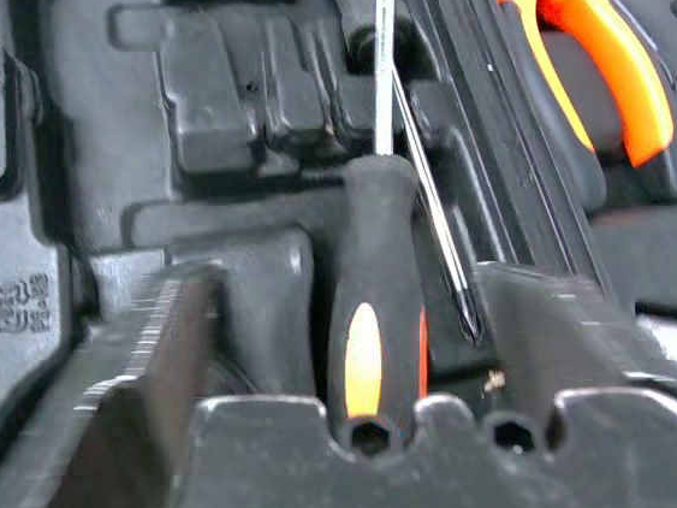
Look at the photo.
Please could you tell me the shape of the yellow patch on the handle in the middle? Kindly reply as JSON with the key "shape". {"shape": "elongated with a rounded top"}
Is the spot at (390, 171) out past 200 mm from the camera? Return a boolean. false
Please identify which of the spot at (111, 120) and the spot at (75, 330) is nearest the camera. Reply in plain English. Between the spot at (111, 120) and the spot at (75, 330), the one that comes first in depth is the spot at (75, 330).
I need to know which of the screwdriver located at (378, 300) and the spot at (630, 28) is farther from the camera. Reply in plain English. Seen from the camera, of the screwdriver located at (378, 300) and the spot at (630, 28) the further one is the spot at (630, 28).
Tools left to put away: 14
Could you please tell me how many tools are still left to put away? 14 tools
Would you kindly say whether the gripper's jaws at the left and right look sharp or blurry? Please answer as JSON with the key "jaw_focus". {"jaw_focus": "blurry"}
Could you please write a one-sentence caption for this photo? A gripper reaches over a black moulded tool case holding hand tools.
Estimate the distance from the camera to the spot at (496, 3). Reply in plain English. Along the camera's viewing axis, the spot at (496, 3) is 159 mm out.
